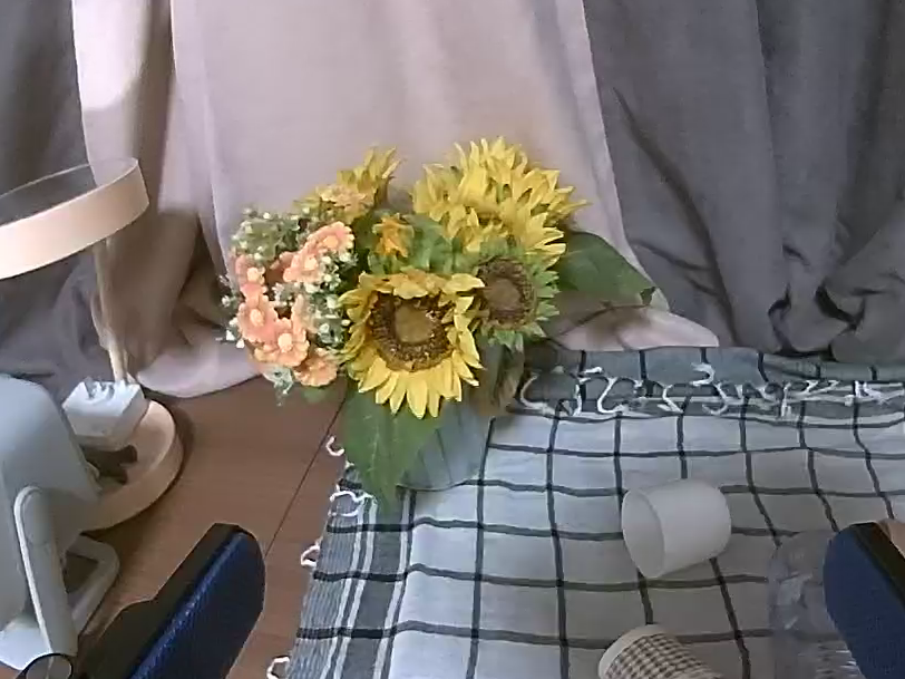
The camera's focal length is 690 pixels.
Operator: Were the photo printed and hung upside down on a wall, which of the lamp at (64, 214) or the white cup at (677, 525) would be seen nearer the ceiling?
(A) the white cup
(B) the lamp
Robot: A
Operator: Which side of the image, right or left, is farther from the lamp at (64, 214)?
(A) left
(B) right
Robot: B
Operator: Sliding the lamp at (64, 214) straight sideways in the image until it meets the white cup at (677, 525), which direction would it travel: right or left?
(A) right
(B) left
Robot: A
